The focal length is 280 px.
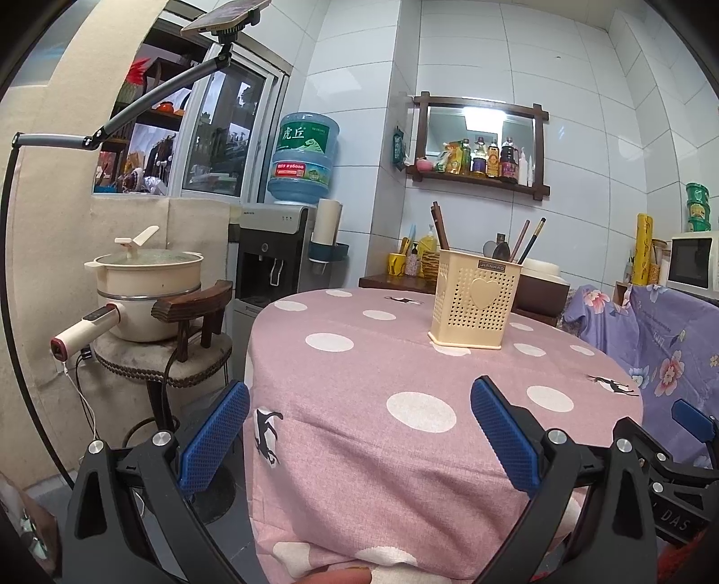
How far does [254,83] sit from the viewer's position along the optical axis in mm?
925

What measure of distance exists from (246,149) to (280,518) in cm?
133.0

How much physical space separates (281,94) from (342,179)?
1.929 ft

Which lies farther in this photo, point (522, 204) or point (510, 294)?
point (522, 204)

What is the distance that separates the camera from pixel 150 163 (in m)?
0.763

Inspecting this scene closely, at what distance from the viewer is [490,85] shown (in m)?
1.087

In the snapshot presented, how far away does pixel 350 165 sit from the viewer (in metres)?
1.117

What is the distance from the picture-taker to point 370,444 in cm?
19.7

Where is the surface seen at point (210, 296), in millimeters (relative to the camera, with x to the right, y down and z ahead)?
(-293, -10, 487)

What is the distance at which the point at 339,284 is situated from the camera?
1228mm

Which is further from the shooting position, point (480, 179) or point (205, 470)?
point (480, 179)

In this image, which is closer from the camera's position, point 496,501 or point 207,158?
point 496,501

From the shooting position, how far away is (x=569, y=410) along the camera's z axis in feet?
0.802

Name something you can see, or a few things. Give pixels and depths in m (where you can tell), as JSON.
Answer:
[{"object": "water dispenser", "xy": [278, 251]}, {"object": "chair", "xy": [188, 323], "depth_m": 0.453}, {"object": "cream pot", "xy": [145, 294], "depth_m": 0.421}]

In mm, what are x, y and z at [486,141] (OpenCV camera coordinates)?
(657, -832, 1148)

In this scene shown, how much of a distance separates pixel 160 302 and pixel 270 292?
2.222ft

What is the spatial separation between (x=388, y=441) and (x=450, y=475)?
0.058m

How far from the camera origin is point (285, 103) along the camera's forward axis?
3.590ft
